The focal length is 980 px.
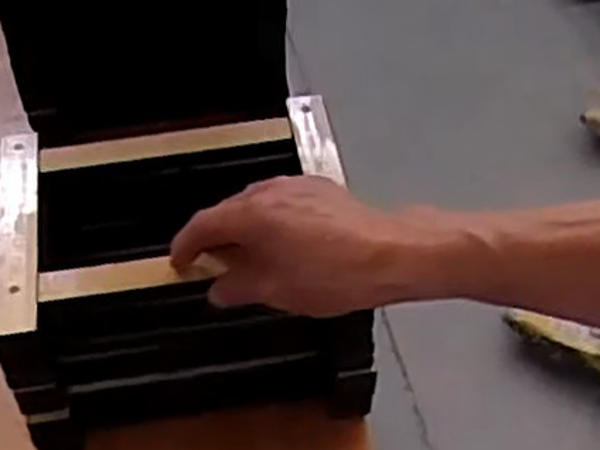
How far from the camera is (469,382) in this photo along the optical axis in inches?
70.58

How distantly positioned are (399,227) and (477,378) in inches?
51.35

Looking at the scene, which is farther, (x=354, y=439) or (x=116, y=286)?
(x=354, y=439)

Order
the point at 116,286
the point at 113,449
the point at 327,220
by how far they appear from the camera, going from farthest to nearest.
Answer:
the point at 113,449 → the point at 116,286 → the point at 327,220

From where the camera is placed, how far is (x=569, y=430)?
5.832 ft

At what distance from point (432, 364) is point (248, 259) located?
4.139 feet

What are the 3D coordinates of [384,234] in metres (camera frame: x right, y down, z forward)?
(0.047, 0.005, 0.548)

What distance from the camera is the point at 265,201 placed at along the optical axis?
566 millimetres

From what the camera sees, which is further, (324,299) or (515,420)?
(515,420)

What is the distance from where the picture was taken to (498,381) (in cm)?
179.1

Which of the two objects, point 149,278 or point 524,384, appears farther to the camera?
point 524,384

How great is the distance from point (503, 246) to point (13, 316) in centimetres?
30.7

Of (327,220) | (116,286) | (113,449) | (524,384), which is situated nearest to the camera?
(327,220)

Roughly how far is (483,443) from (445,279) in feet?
4.397

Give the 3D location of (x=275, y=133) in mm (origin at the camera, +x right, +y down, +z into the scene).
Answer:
(-18, -67, 725)

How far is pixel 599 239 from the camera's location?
1.711 ft

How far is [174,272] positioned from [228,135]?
0.127 metres

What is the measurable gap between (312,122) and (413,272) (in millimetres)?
210

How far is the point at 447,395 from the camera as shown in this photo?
180.4cm

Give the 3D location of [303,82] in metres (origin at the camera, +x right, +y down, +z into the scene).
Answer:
(0.009, -0.357, 2.467)

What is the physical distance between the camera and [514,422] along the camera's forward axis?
1.796 meters

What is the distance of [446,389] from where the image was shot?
5.912ft

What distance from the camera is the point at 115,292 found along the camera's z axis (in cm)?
62.7
